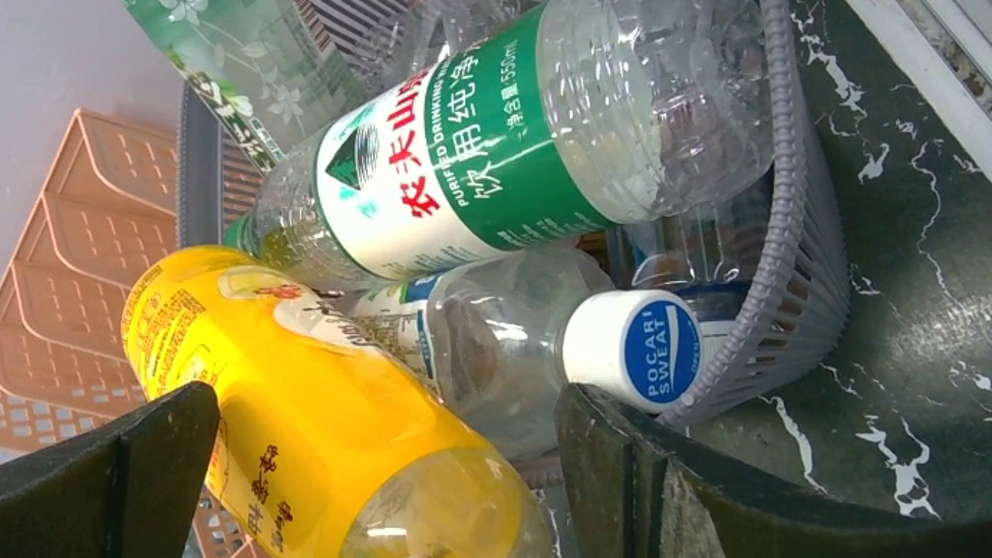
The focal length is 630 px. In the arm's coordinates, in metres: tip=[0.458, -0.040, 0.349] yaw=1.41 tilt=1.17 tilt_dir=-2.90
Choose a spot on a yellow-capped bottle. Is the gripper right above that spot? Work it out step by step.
Yellow-capped bottle: at (371, 491)
Spot straight below the gripper: (385, 393)
Error right in the image ~ 0.017 m (measured in the arm's xy plane; from this camera angle, the point appears left of the landing spot)
Error up in the image ~ -0.019 m
Image right, in the arm's axes = (cos(yaw), sin(yaw)) = (cos(1.41), sin(1.41)) = (0.160, 0.987)
Image up, in the arm's axes = (-sin(yaw), cos(yaw)) = (-0.987, 0.160)
Move = error right * image right + error up * image up = 0.017 * (0.160, 0.987) + (-0.019) * (-0.987, 0.160) = (0.021, 0.014) m
New position = tip + move = (0.458, -0.040) + (0.021, 0.014) = (0.479, -0.026) m
Distance to move = sqrt(0.021**2 + 0.014**2) = 0.025 m
Lined up (within 0.02 m)? 0.025 >= 0.02, so no
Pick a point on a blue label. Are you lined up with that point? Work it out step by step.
Blue label: at (662, 344)
Spot straight below the gripper: (385, 393)
Error right in the image ~ 0.051 m
Error up in the image ~ 0.010 m
Image right, in the arm's axes = (cos(yaw), sin(yaw)) = (cos(1.41), sin(1.41)) = (0.160, 0.987)
Image up, in the arm's axes = (-sin(yaw), cos(yaw)) = (-0.987, 0.160)
Move = error right * image right + error up * image up = 0.051 * (0.160, 0.987) + 0.010 * (-0.987, 0.160) = (-0.002, 0.052) m
New position = tip + move = (0.458, -0.040) + (-0.002, 0.052) = (0.456, 0.012) m
Distance to move = sqrt((-0.002)**2 + 0.052**2) = 0.052 m
Lined up (within 0.02 m)? 0.052 >= 0.02, so no
